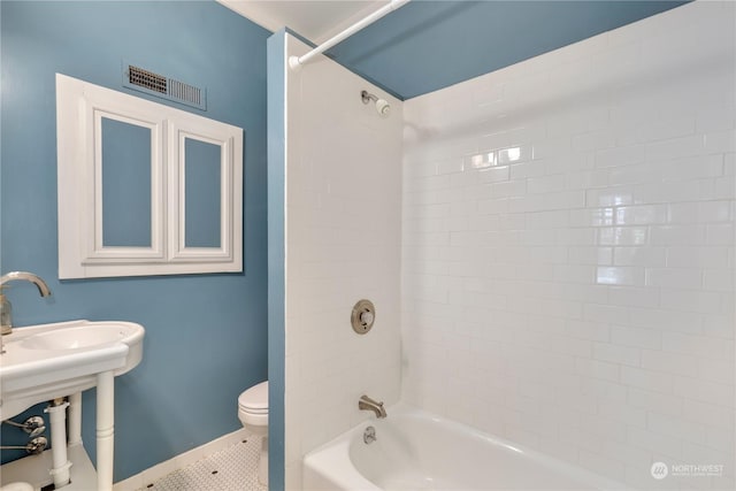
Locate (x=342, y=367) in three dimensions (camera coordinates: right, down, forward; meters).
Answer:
(-0.13, 0.60, 1.60)

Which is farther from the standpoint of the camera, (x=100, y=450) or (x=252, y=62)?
(x=252, y=62)

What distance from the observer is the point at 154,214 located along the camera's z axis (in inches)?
68.6

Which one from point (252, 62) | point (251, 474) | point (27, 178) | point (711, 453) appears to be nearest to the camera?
point (711, 453)

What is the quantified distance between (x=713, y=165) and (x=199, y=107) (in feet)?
7.91

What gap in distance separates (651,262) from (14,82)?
2676 mm

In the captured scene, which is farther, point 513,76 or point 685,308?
point 513,76

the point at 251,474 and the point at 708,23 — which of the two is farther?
the point at 251,474

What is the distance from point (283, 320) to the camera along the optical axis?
53.2 inches

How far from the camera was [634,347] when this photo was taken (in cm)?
130

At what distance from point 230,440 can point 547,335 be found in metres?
2.03

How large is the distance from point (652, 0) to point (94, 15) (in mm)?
2433

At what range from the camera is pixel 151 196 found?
1.73 m

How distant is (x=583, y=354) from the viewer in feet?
4.61

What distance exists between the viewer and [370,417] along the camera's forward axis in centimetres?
173

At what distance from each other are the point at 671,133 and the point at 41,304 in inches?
106

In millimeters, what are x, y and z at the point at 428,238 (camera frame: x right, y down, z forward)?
(348, -40, 1870)

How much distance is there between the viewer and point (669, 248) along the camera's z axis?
1220mm

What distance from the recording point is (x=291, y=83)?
52.7 inches

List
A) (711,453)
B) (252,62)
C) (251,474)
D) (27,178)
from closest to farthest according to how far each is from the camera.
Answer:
(711,453) < (27,178) < (251,474) < (252,62)

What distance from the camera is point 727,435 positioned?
1.13 metres

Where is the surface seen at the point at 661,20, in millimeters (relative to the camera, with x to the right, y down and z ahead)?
(1130, -867, 1248)

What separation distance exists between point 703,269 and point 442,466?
1451 mm
